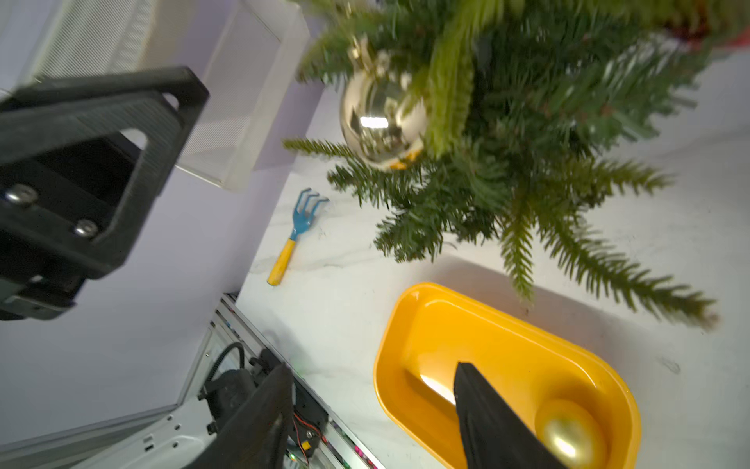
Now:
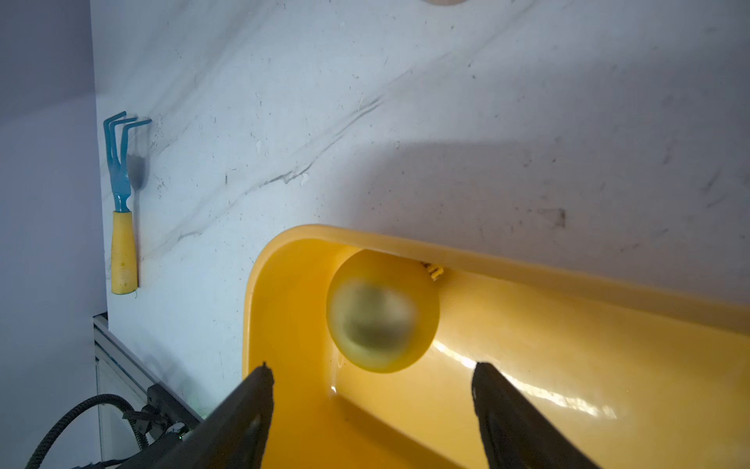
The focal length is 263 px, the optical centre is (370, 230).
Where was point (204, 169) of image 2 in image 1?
[356, 236]
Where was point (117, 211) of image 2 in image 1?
[290, 238]
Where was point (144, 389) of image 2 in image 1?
[253, 350]
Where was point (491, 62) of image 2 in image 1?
hidden
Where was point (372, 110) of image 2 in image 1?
[459, 245]
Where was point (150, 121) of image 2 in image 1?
[328, 200]
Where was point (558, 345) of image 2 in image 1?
[518, 362]
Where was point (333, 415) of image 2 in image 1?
[403, 380]
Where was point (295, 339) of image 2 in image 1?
[401, 332]
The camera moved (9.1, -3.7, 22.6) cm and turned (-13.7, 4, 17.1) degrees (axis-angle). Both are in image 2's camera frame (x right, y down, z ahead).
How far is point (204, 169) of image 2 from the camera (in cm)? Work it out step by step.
Match in image 1: (356, 236)
Lens distortion: small
Corrected for the turn = (356, 236) rotated by (13.7, -4, -17.1) degrees = (330, 180)
Shift in x = 330 - 204 = 126 px
Pixels from centre = 330 - 370 = -40 px
Depth = (focal length · move right - pixels from centre · move ahead) / shift = (263 · 9.1 - (-40) · 22.6) / 126 = (2393.3 - (-904)) / 126 = 3297.3 / 126 = 26.2 cm
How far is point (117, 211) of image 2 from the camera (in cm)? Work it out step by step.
Match in image 1: (290, 238)
Lens distortion: small
Corrected for the turn = (290, 238) rotated by (13.7, -4, -17.1) degrees = (265, 202)
Shift in x = 265 - 117 = 148 px
Pixels from centre = 265 - 370 = -105 px
Depth = (focal length · move right - pixels from centre · move ahead) / shift = (263 · 9.1 - (-105) · 22.6) / 148 = (2393.3 - (-2373)) / 148 = 4766.3 / 148 = 32.2 cm
